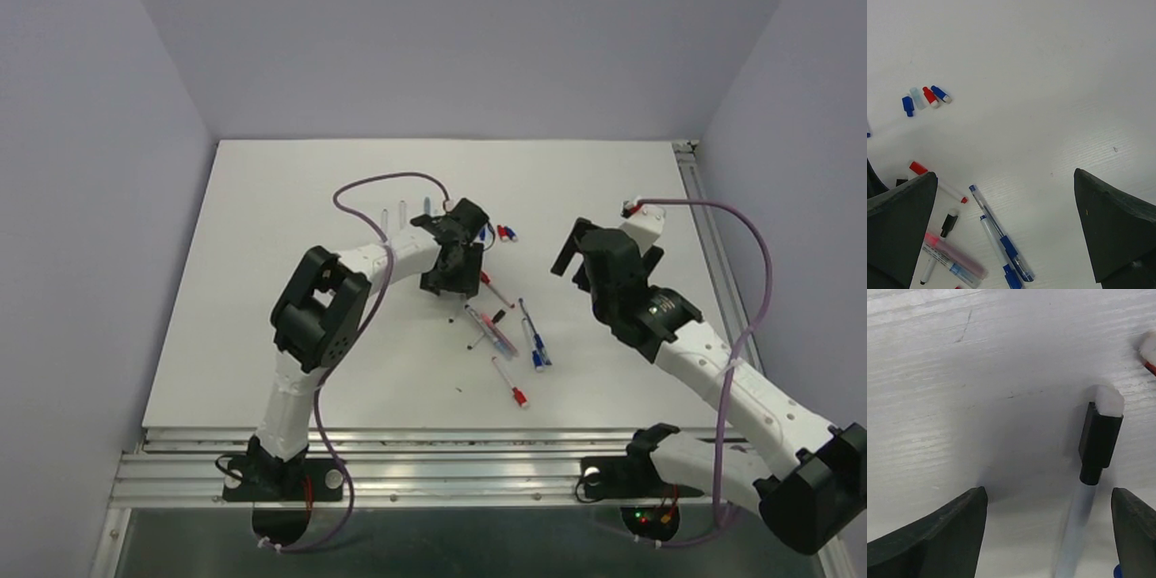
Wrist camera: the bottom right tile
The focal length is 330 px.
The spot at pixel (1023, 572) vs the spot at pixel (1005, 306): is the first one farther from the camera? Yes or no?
yes

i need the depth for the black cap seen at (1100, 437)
123 mm

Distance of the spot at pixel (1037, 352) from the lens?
123 mm

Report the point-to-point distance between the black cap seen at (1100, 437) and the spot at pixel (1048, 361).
34 mm

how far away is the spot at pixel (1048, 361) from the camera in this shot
124 mm

